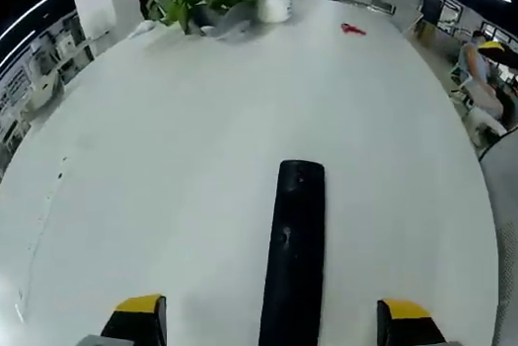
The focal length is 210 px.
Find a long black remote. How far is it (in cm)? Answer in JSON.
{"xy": [293, 292], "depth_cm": 12.3}
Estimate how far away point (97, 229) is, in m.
0.15
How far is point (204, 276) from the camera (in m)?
0.14
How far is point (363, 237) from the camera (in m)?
0.15
